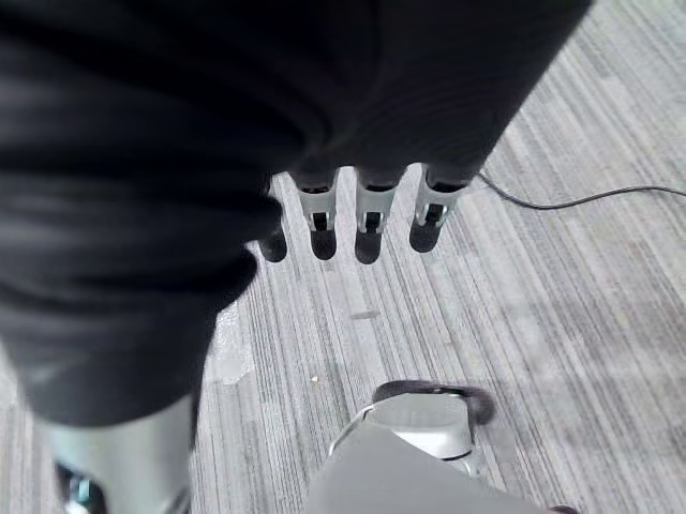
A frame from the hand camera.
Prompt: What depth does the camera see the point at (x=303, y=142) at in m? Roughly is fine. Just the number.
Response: 0.07

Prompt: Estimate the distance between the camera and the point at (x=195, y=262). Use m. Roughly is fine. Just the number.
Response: 0.06

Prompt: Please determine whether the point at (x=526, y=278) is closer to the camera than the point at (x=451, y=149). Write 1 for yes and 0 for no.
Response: 0

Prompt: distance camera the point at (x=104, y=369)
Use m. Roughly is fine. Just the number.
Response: 0.06

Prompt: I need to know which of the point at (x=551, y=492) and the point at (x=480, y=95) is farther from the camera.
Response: point at (x=551, y=492)

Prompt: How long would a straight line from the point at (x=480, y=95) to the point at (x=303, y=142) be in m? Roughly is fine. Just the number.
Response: 0.04

